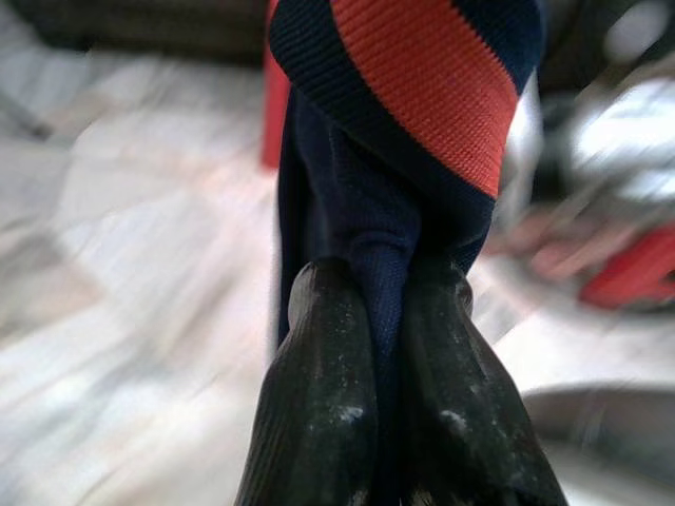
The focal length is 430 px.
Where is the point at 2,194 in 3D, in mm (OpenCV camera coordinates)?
(-793, -134, 998)

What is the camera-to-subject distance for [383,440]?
62 millimetres

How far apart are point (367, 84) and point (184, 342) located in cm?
89.9

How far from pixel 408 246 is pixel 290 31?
1.52 inches

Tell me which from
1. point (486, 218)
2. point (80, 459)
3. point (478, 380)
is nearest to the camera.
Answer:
point (478, 380)

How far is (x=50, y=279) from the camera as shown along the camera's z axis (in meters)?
0.91

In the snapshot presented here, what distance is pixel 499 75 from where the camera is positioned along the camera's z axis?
0.06 meters

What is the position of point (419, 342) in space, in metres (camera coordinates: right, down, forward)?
(0.011, 0.013, 0.062)

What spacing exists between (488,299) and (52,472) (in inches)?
36.74

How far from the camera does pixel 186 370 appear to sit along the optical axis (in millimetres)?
845

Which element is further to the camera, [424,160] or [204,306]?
[204,306]

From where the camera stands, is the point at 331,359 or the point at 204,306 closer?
the point at 331,359

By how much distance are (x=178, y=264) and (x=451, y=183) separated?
96.7 centimetres

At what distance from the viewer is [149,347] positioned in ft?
2.82

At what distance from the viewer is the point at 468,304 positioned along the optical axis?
75 mm

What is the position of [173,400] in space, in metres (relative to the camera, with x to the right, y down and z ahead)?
(-0.321, 0.283, 0.815)

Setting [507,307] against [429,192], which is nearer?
[429,192]

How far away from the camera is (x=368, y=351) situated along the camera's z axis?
0.06 m

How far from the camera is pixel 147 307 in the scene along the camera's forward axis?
900mm

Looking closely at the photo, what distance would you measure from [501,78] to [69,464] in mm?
928

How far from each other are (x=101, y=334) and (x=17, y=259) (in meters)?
0.27

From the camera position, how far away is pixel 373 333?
0.07m

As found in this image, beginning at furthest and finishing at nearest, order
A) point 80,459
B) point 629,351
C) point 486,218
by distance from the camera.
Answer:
1. point 629,351
2. point 80,459
3. point 486,218
